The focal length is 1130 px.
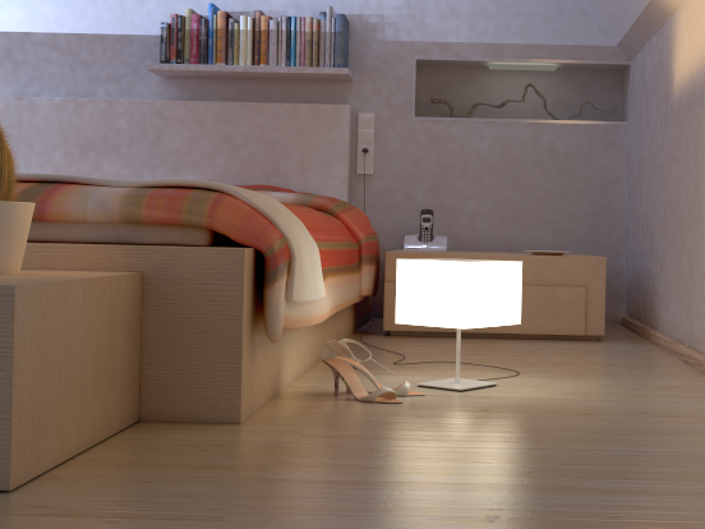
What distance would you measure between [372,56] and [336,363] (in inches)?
112

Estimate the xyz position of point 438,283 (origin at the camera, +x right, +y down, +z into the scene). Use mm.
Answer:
(218, 47, 2850)

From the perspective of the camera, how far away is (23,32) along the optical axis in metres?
5.51

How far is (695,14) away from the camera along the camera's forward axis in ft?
12.0

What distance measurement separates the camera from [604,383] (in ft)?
10.0

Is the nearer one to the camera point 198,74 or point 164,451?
point 164,451

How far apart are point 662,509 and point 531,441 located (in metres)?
0.56

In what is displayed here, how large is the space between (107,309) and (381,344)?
2018 mm

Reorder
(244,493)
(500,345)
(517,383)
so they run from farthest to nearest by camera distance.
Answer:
(500,345) > (517,383) > (244,493)

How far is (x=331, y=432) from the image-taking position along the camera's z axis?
7.43 ft

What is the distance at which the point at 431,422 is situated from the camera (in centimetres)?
240

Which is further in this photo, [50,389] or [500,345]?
[500,345]

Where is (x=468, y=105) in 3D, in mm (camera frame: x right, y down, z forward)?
(574, -791, 5591)

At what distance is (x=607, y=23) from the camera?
5.04m

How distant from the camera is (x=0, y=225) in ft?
6.94

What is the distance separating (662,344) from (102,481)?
8.81ft

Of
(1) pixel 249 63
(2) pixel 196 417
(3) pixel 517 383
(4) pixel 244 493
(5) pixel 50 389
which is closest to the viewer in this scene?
(4) pixel 244 493

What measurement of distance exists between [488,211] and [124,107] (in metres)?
1.76

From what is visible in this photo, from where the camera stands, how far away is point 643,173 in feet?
15.6

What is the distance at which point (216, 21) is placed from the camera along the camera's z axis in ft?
17.1

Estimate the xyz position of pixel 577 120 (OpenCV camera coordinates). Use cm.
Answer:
(106, -68, 524)

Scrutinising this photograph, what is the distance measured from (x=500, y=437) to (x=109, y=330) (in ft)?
2.54

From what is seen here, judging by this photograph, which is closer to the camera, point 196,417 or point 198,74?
point 196,417
